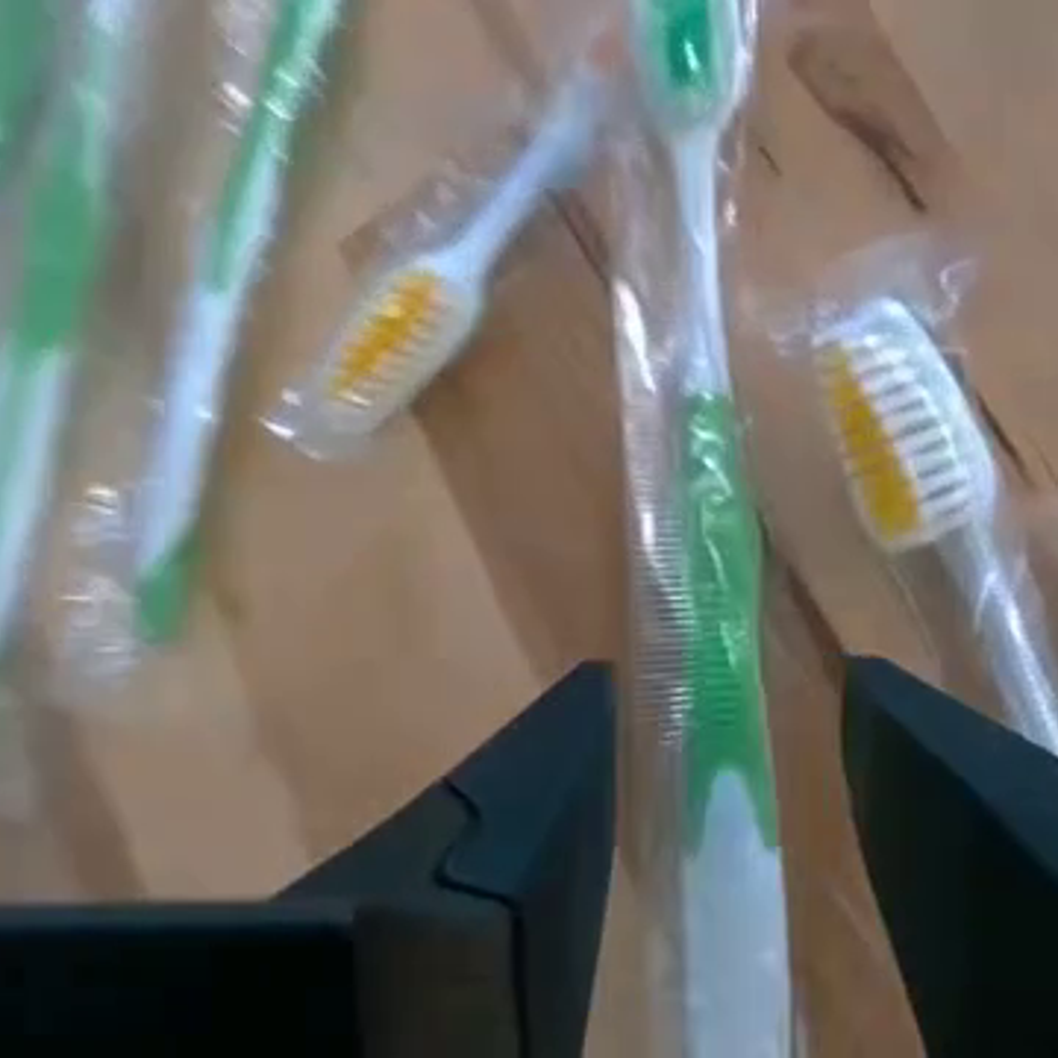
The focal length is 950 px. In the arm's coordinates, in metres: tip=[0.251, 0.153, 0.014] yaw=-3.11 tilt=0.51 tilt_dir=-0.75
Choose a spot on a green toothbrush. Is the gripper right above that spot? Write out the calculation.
Green toothbrush: pixel (10, 456)
Spot straight below the gripper: (783, 667)
Error right in the image ≈ -0.136 m
Error up in the image ≈ 0.030 m
Image right, in the arm's axes = (cos(yaw), sin(yaw)) = (cos(-3.11), sin(-3.11)) = (-1.000, -0.032)
Image up, in the arm's axes = (-sin(yaw), cos(yaw)) = (0.032, -1.000)
Move = error right × image right + error up × image up = -0.136 × (-1.000, -0.032) + 0.030 × (0.032, -1.000) = (0.137, -0.026) m
Goal = tip + move = (0.251, 0.153) + (0.137, -0.026) = (0.388, 0.127) m
Length of the move = √(0.137² + (-0.026)²) = 0.139 m
Lined up (within 0.02 m)? 0.139 ≥ 0.02, so no
